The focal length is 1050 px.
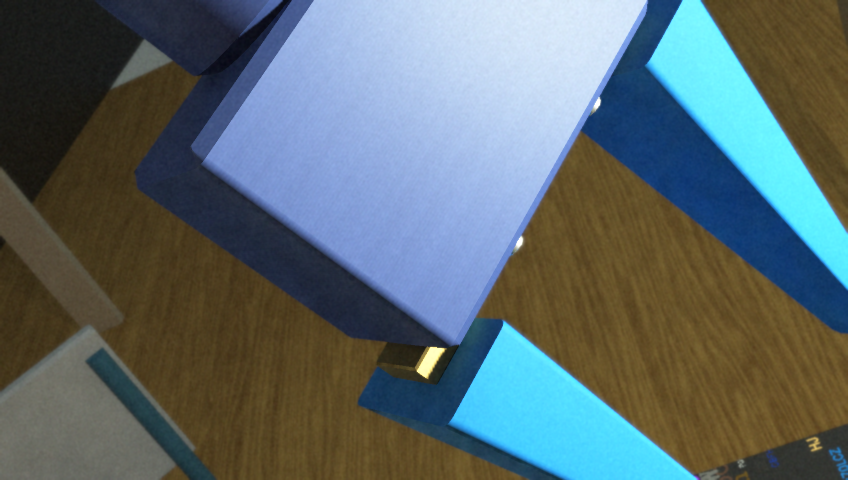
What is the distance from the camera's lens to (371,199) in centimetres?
18.3

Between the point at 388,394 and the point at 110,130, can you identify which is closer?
the point at 388,394

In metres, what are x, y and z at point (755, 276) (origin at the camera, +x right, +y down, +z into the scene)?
(0.668, 0.074, 2.114)

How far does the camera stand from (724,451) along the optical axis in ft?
6.01

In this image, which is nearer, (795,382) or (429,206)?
(429,206)

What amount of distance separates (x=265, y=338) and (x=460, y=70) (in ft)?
8.31

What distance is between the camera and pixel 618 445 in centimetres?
21.4

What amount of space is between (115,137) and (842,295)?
4123mm

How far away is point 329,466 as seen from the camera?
222.3 cm

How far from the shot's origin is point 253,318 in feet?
9.08

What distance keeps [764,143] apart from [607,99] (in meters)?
0.04

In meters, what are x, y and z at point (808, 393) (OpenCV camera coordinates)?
(0.678, 0.271, 1.848)

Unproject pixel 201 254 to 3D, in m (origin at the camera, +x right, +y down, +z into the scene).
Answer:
(-0.667, 0.043, 3.143)

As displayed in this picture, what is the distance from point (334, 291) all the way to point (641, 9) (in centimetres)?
8.4

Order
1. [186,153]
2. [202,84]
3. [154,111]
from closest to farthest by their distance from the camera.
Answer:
[186,153]
[202,84]
[154,111]

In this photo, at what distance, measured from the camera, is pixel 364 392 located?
0.23 metres

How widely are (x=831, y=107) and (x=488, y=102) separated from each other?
2.42 metres

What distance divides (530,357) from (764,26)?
2792 mm

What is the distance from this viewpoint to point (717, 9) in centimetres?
294.8

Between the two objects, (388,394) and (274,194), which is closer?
(274,194)

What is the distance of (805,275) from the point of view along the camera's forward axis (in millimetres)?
259

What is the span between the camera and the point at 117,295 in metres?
3.17

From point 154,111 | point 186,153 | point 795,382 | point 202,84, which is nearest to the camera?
point 186,153
